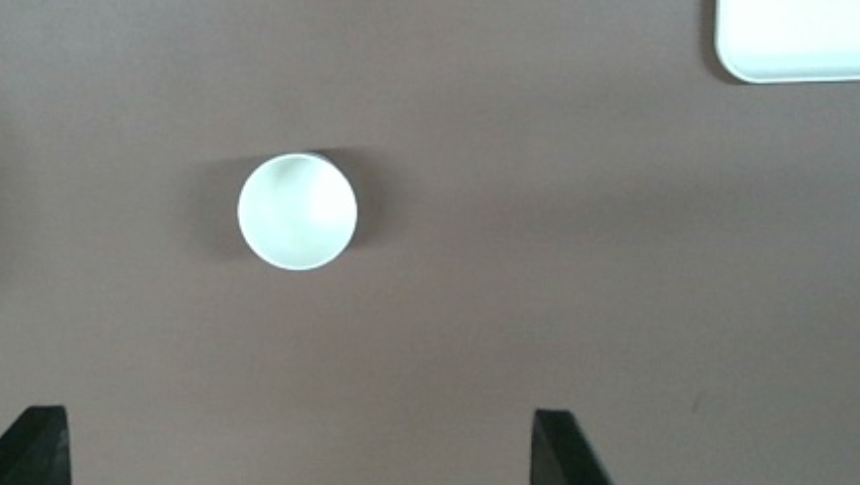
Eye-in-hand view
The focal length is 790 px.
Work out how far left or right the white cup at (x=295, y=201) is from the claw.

Left: 30 mm.

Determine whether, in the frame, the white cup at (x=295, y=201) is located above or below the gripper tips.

Above.

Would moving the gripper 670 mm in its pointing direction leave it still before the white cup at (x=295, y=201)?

No.

